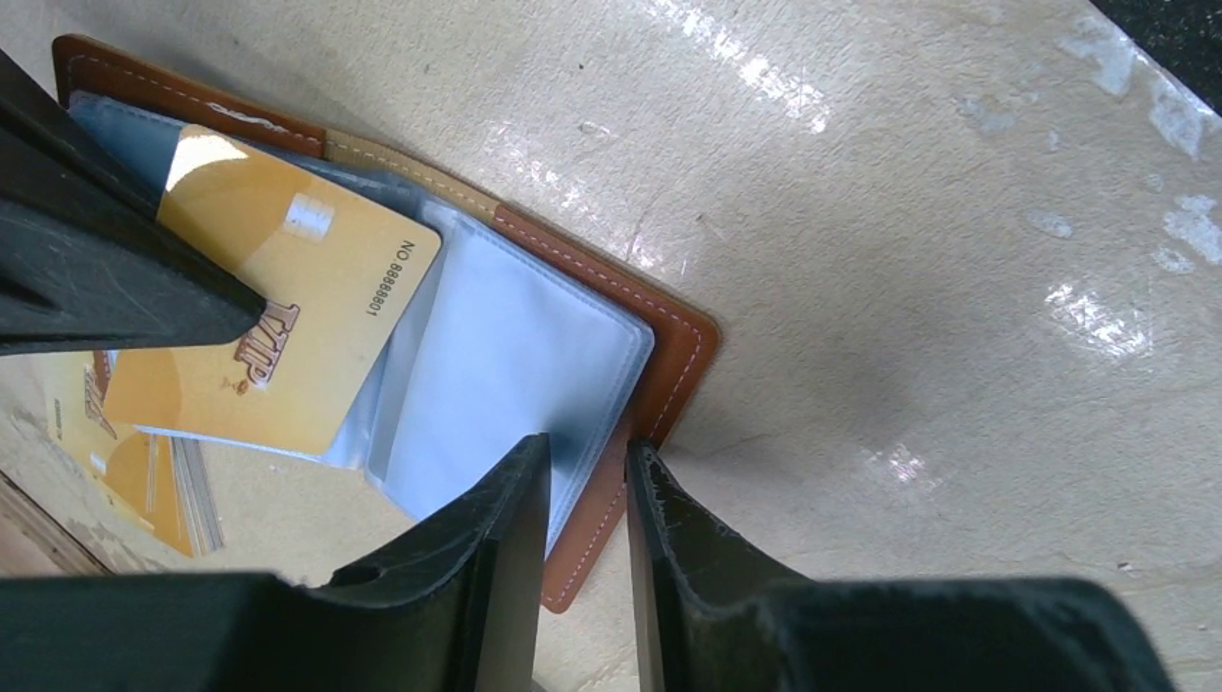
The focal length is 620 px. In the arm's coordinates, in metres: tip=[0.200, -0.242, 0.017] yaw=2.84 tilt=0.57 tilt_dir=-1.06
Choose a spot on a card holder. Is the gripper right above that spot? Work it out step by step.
Card holder: at (670, 368)
Spot straight below the gripper: (590, 449)
Offset right in the picture: about 0.017 m
Offset up in the picture: about 0.023 m
Picture right, in the arm's axes = (cos(yaw), sin(yaw)) = (cos(2.84), sin(2.84)) = (-0.955, 0.297)
Picture up, in the arm's axes = (-sin(yaw), cos(yaw)) = (-0.297, -0.955)
Move = offset right * picture right + offset up * picture up = 0.017 * (-0.955, 0.297) + 0.023 * (-0.297, -0.955) = (-0.023, -0.017) m
New position = tip + move = (0.200, -0.242) + (-0.023, -0.017) = (0.177, -0.259) m
Length of the move = sqrt((-0.023)^2 + (-0.017)^2) = 0.029 m
Lined up (within 0.02 m)? 0.029 >= 0.02, so no
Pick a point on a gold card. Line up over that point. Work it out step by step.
Gold card: at (310, 310)
Spot straight below the gripper: (590, 449)
Offset right in the picture: about -0.068 m
Offset up in the picture: about 0.030 m
Picture right, in the arm's axes = (cos(yaw), sin(yaw)) = (cos(2.84), sin(2.84)) = (-0.955, 0.297)
Picture up, in the arm's axes = (-sin(yaw), cos(yaw)) = (-0.297, -0.955)
Move = offset right * picture right + offset up * picture up = -0.068 * (-0.955, 0.297) + 0.030 * (-0.297, -0.955) = (0.056, -0.049) m
New position = tip + move = (0.200, -0.242) + (0.056, -0.049) = (0.256, -0.291) m
Length of the move = sqrt(0.056^2 + (-0.049)^2) = 0.074 m
Lined up before moving (within 0.02 m)? 0.074 >= 0.02, so no
